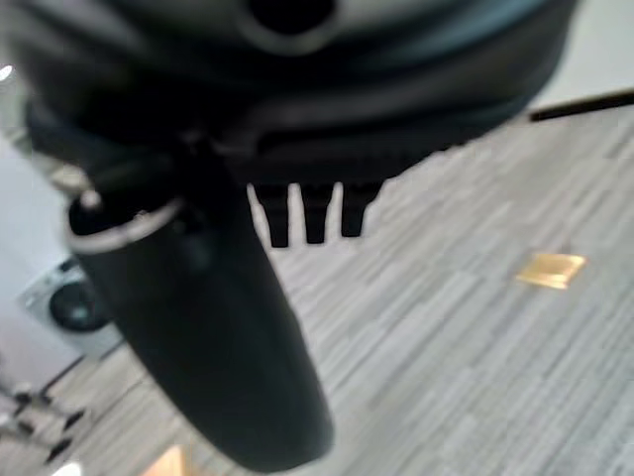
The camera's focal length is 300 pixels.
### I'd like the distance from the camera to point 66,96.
~6.1 centimetres

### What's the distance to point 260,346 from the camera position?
~8.0 centimetres

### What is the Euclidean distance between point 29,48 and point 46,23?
~0.6 centimetres

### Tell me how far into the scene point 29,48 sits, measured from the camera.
~5.8 centimetres

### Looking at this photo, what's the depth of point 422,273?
~105.7 centimetres

